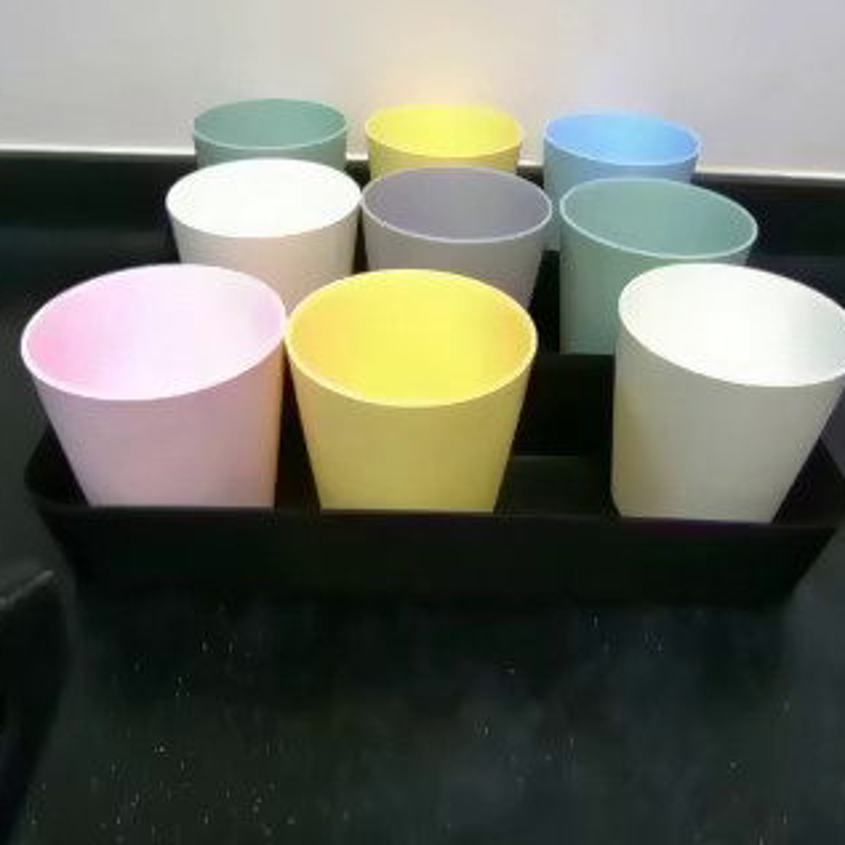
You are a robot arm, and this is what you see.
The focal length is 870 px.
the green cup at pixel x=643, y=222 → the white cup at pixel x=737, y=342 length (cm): 8.8
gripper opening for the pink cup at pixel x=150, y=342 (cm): 6.8
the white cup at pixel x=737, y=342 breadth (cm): 6.3
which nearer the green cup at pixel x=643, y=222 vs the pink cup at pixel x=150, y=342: pink cup
